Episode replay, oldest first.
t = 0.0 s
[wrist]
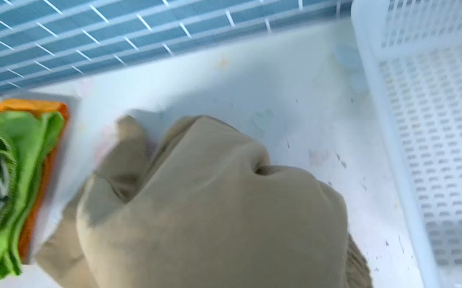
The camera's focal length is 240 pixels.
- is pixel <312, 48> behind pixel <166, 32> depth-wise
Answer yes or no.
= No
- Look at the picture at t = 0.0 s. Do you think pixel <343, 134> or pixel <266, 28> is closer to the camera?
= pixel <343, 134>
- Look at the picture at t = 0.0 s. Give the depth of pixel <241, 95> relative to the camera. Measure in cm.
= 42.3
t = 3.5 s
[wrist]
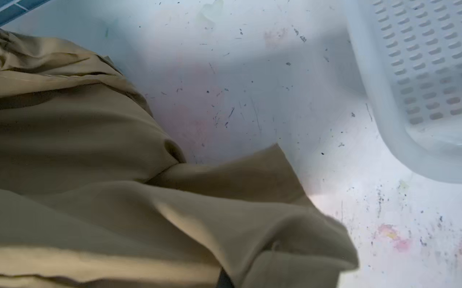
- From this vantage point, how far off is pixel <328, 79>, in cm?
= 26.6
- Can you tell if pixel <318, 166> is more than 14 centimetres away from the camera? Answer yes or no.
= Yes
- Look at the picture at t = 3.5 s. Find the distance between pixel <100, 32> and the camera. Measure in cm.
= 41.2
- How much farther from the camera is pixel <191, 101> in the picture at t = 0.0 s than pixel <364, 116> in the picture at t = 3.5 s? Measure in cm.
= 20.5
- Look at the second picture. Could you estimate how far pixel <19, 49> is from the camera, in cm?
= 23.6
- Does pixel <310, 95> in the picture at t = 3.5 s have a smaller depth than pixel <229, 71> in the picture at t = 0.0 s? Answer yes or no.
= Yes
